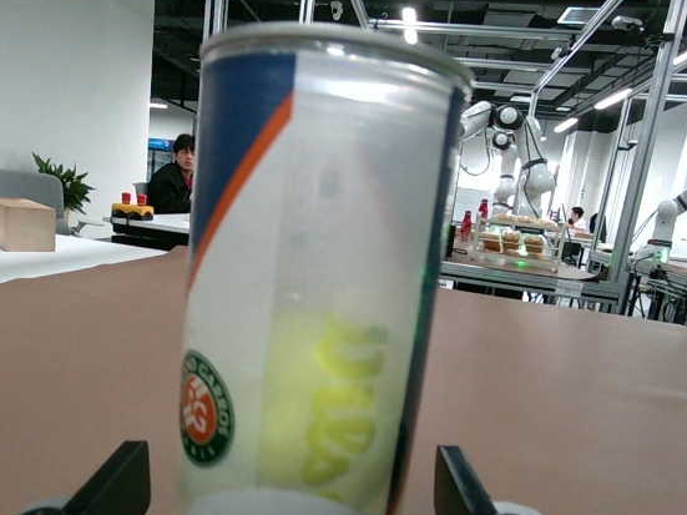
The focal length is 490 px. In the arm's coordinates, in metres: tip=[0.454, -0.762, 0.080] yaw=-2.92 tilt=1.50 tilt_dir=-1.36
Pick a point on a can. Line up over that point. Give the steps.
Can: pixel (328, 126)
Going straight down, the gripper lands: below the image
Gap right in the image ~ 0.000 m
Gap up in the image ~ -0.052 m (as if seen from straight overhead; perspective puts the point's pixel above the landing spot)
Image right, in the arm's axes = (cos(yaw), sin(yaw)) = (cos(-2.92), sin(-2.92)) = (-0.976, -0.220)
Image up, in the arm's axes = (-sin(yaw), cos(yaw)) = (0.220, -0.976)
Move = gap right * image right + gap up * image up = 0.000 * (-0.976, -0.220) + (-0.052) * (0.220, -0.976) = (-0.011, 0.051) m
New position = tip + move = (0.454, -0.762) + (-0.011, 0.051) = (0.443, -0.711) m
Distance to move = sqrt((-0.011)**2 + 0.051**2) = 0.052 m
Already lined up (within 0.02 m)? 0.052 >= 0.02, so no
